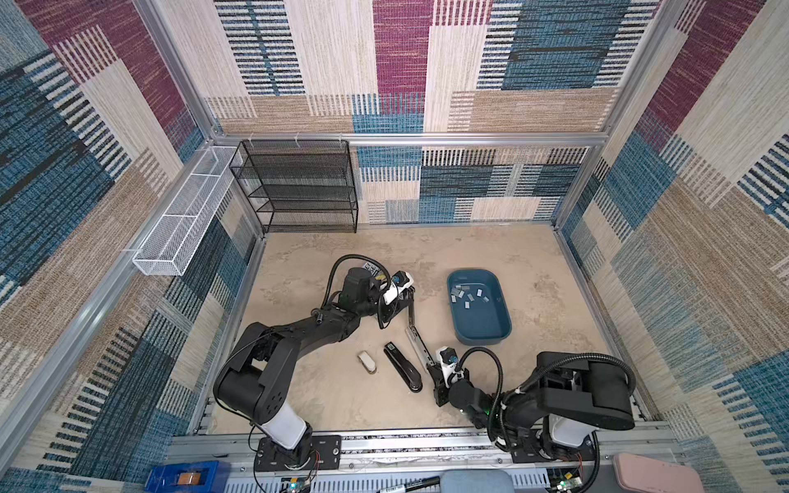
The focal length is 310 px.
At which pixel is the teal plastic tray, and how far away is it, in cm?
(481, 310), 97.9 cm
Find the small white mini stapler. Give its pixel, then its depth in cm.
(365, 359), 86.3 cm
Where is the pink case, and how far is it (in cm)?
(628, 468), 70.4 cm
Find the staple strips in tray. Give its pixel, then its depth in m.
(458, 290), 1.030 m
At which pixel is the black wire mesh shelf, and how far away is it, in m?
(293, 186), 1.126 m
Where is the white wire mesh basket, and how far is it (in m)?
(167, 250), 0.714 m
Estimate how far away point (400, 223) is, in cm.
127.1
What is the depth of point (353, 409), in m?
0.816
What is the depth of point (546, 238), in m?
1.200
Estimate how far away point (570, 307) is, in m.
1.006
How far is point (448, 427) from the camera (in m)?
0.791
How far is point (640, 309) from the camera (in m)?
0.860
